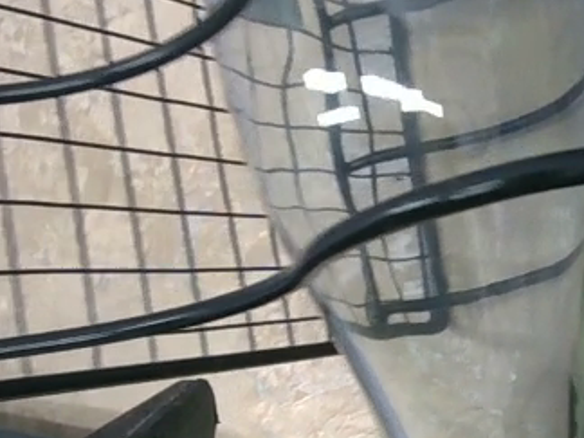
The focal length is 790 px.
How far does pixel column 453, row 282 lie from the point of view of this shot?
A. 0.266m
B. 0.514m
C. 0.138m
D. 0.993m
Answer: C
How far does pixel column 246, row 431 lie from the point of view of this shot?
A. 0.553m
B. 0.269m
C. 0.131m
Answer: B
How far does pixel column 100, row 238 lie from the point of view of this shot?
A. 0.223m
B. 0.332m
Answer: B
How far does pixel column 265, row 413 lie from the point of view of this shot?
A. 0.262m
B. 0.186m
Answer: A
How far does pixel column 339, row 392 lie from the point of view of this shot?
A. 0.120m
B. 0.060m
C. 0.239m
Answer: C
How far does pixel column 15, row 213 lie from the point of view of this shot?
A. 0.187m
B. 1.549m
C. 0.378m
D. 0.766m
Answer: C
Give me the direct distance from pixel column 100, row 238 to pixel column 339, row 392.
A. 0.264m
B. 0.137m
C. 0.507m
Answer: B
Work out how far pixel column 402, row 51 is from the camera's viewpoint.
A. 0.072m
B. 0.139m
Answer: B
